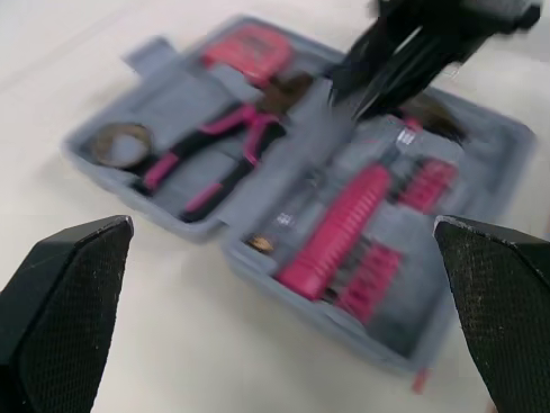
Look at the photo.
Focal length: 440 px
Measured from the camera, the tool case at (181, 86) is 12.9 inches away.
Relative to the spot at pixel (381, 297), the spot at pixel (503, 147) is further back by 2.8 inches.
Of the spot at pixel (92, 339) and the spot at pixel (86, 181), the more remote from the camera is the spot at pixel (86, 181).
Relative to the camera, the spot at pixel (268, 104) sits at a depth of 12.3 inches.
In this image, the depth of the spot at pixel (283, 233) is roughly 10.2 inches.
In camera coordinates, the spot at pixel (95, 143) has a depth of 11.3 inches.
